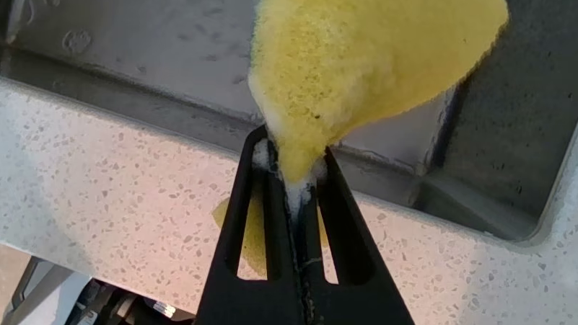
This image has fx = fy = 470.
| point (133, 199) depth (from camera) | 281 millimeters |
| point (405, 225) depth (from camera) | 280 millimeters |
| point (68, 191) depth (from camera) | 281 millimeters |
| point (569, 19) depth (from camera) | 330 millimeters |
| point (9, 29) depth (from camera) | 480 millimeters |
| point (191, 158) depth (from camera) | 278 millimeters |
